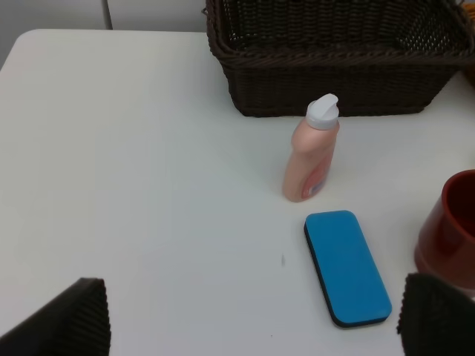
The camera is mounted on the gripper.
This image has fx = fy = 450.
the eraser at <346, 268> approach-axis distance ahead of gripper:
0.247 metres
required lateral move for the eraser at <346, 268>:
right
